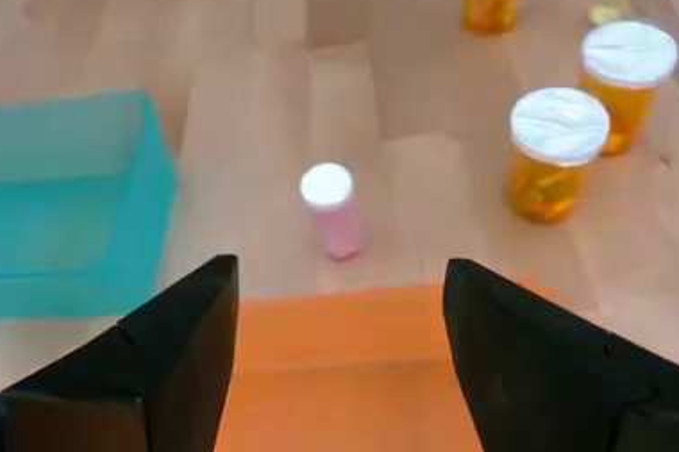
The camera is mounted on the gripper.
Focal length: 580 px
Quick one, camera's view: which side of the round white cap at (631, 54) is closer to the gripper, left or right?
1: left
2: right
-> 1: left
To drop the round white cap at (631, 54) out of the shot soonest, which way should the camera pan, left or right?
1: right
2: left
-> 2: left
